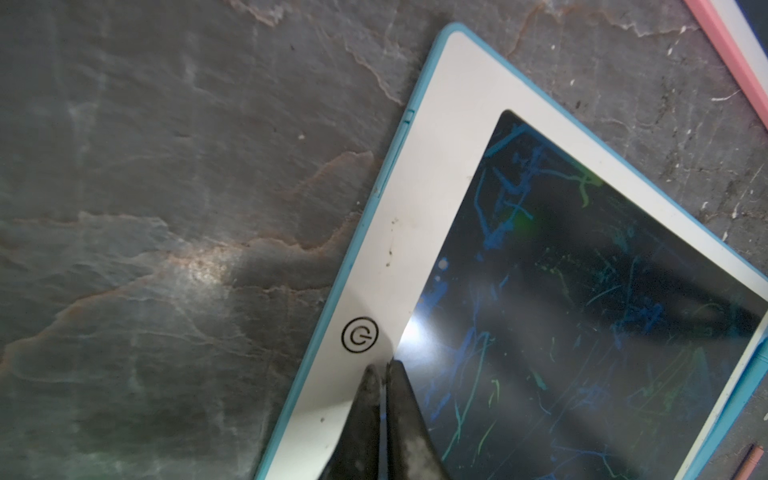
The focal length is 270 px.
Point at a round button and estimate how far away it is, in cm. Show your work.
Pixel: (361, 331)
Edges: (345, 349), (373, 320)
Apparent size = √((373 − 345)² + (349 − 320)²) = 40 px
Actual size ≈ 1.3 cm
Distance from the camera = focal length × actual size ÷ apparent size = 270 × 1.3 ÷ 40 = 8.8 cm
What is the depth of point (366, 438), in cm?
6.6
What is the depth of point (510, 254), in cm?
10.0
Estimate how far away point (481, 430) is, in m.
0.116
